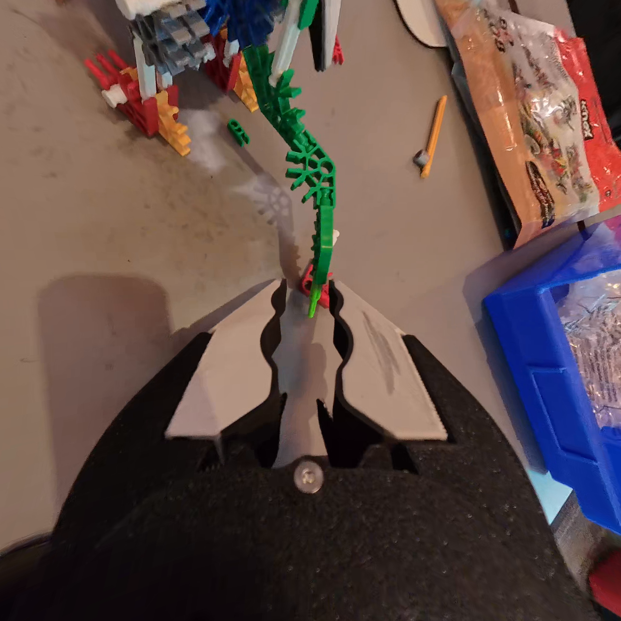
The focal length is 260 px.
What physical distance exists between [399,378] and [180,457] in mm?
60

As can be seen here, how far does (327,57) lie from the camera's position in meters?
0.125

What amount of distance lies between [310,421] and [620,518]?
0.819 feet

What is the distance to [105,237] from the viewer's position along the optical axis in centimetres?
12.4

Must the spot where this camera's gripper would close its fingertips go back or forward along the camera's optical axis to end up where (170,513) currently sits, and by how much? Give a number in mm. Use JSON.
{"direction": "back", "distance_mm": 106}

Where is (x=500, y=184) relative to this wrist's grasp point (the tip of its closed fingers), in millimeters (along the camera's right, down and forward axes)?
(176, -102, 90)

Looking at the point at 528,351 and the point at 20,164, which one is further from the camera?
the point at 528,351

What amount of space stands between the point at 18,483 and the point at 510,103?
1.435 feet

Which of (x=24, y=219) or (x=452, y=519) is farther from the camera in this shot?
(x=24, y=219)

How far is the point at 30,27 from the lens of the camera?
119 mm

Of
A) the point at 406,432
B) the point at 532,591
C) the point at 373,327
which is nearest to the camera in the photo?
the point at 532,591

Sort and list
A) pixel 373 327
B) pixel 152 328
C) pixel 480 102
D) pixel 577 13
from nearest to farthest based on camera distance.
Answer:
pixel 373 327 → pixel 152 328 → pixel 480 102 → pixel 577 13

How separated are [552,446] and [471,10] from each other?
0.410 meters

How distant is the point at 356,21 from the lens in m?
0.205

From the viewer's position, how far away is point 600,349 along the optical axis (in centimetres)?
21.9

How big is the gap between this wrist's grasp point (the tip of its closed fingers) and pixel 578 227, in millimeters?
396

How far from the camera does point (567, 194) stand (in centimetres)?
29.6

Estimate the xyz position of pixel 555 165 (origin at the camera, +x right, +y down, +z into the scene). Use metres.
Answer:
(0.282, -0.167, 0.300)

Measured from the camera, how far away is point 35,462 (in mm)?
106

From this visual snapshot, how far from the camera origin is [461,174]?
24.1 centimetres

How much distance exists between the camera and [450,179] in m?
0.233

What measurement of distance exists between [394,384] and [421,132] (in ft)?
0.786

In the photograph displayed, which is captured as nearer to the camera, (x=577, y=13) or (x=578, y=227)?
(x=578, y=227)

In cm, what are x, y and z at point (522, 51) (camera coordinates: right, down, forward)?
(24.3, -29.7, 29.9)

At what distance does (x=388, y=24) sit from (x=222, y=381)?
312 millimetres

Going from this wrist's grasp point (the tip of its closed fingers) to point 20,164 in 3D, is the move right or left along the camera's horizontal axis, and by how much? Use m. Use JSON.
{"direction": "left", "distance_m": 0.127}

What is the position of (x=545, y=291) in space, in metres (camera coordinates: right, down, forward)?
(0.163, -0.013, 0.181)
